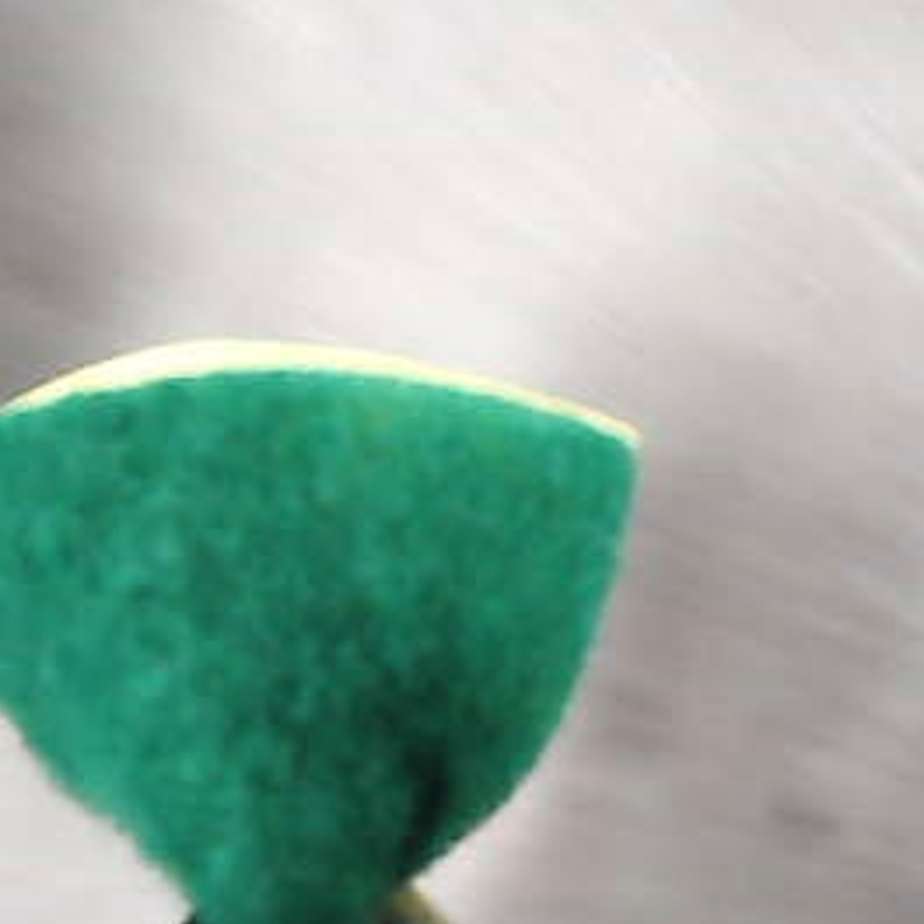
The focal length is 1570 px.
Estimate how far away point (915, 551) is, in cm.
21.2
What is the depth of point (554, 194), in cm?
23.7
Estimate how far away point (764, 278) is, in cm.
22.7
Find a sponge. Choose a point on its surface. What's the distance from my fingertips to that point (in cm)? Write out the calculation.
Where the fingertips would meet: pixel (306, 912), depth ≈ 13.4 cm
Sponge: pixel (274, 593), depth ≈ 11.2 cm
Forward = object depth - fingertip depth = 11.2 - 13.4 = -2.2 cm
Right of the fingertips ≈ -0.2 cm
Down from the fingertips ≈ -2.7 cm
Straight-line distance = √(forward² + right² + down²) = √((-2.2)² + (-0.2)² + (-2.7)²) = 3.5 cm
